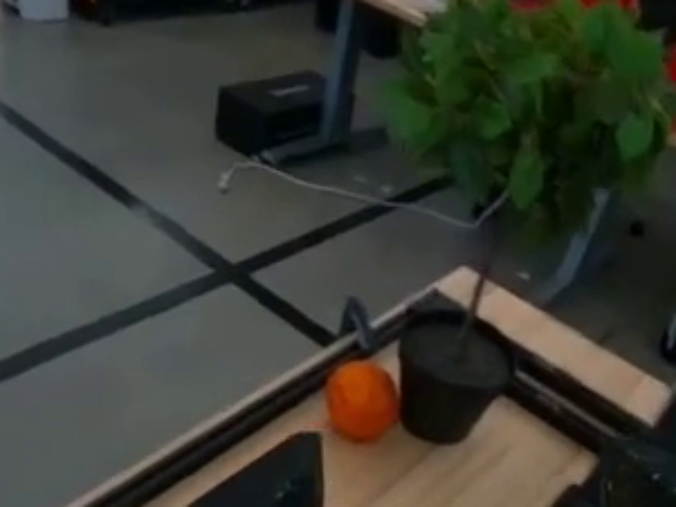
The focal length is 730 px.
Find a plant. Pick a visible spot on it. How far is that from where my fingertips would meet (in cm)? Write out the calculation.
Where the fingertips would meet: pixel (474, 474), depth: about 11.0 cm
Plant: pixel (533, 95), depth: about 50.3 cm
Ahead = object depth - fingertip depth = 50.3 - 11.0 = 39.3 cm
Right of the fingertips: about 7.8 cm
Down from the fingertips: about -19.4 cm
Distance = sqrt(ahead^2 + right^2 + down^2) = sqrt(39.3^2 + 7.8^2 + (-19.4)^2) = 44.5 cm
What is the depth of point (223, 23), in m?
4.011
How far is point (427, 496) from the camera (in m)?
0.691
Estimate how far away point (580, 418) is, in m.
0.815
